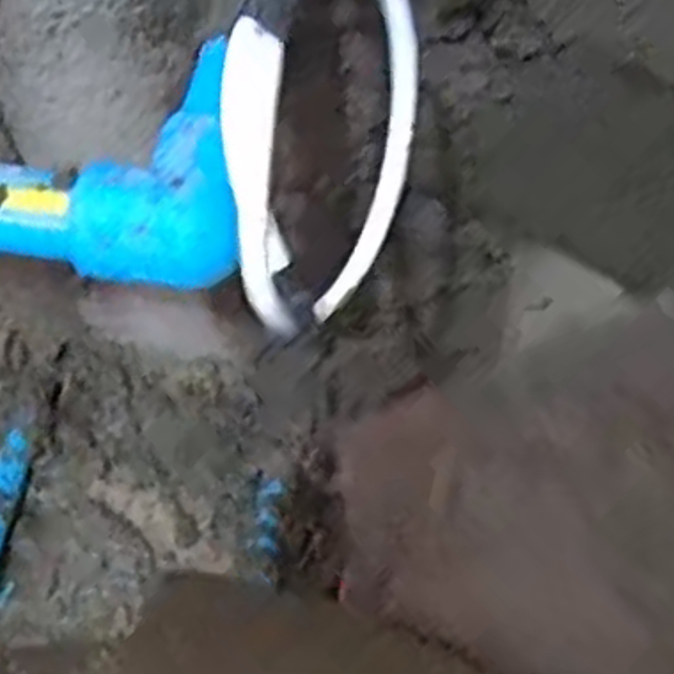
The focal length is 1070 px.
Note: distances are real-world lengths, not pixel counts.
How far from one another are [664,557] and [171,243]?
17.8 centimetres

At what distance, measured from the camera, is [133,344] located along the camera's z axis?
0.682 m

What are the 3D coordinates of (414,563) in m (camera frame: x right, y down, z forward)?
(0.025, 0.073, 0.349)

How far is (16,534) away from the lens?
0.667 metres

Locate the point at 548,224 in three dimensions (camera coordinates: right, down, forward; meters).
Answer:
(0.097, -0.052, 0.496)

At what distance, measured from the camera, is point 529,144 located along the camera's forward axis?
0.452 meters

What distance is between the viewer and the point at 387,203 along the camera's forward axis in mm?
329

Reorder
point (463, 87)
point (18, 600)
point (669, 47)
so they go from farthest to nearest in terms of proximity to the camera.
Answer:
point (18, 600) → point (463, 87) → point (669, 47)

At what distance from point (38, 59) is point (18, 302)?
23.2 cm

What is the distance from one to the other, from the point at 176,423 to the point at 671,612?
16.33 inches

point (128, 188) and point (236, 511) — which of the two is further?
point (236, 511)

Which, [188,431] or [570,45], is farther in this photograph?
[188,431]

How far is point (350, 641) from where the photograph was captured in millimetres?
356

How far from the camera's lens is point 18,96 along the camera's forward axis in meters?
0.490

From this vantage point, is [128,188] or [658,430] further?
[658,430]

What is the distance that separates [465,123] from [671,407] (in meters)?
0.168

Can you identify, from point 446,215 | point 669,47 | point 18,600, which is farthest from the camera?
point 18,600

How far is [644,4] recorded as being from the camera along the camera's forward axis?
0.385m

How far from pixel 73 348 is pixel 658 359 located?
0.447 m

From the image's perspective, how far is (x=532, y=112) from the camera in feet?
1.432

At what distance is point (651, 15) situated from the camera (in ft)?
1.276

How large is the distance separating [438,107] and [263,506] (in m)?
0.298

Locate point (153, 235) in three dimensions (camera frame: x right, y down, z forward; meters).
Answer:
(-0.052, -0.029, 0.302)
